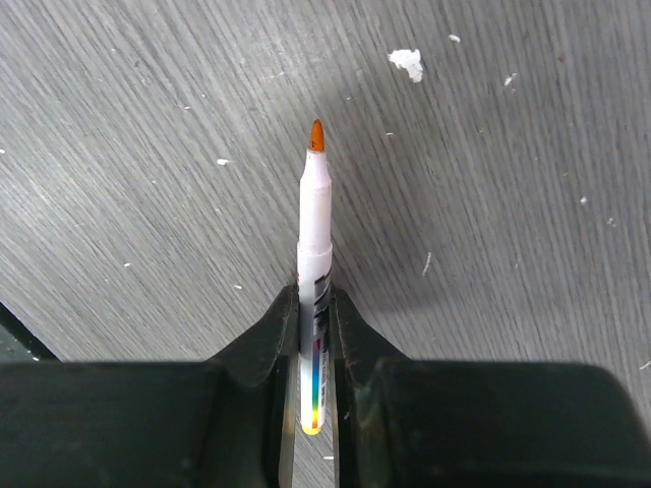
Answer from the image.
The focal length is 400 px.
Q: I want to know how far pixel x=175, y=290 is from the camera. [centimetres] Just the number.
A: 15.8
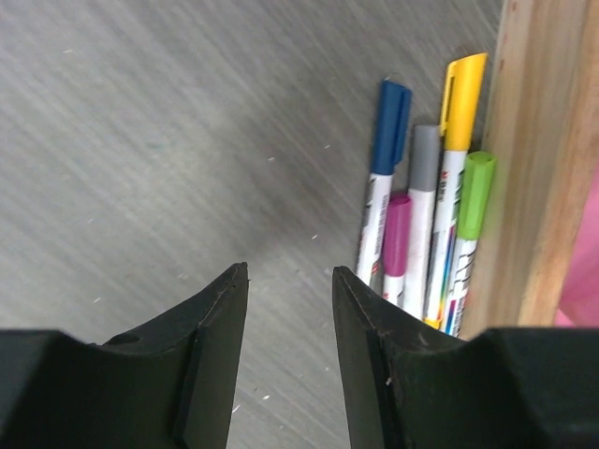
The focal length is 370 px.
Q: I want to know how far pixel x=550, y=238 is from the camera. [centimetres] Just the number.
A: 14.2
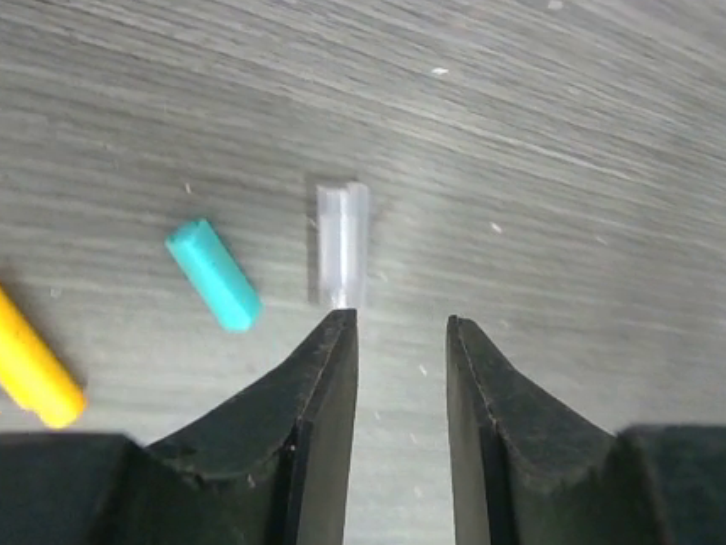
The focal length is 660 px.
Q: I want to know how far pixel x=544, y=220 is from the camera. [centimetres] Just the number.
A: 21.8
